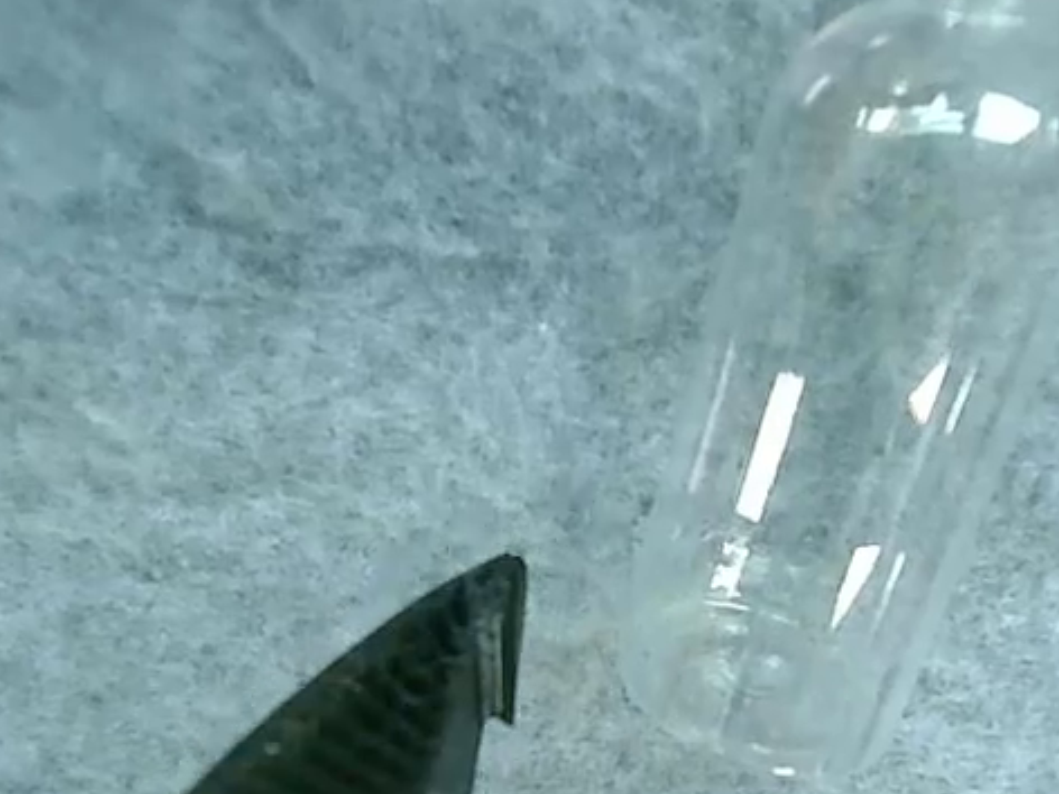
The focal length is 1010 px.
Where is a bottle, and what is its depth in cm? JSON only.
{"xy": [889, 294], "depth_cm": 14.7}
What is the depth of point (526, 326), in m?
0.15
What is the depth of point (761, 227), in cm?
14.3
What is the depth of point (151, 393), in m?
0.15
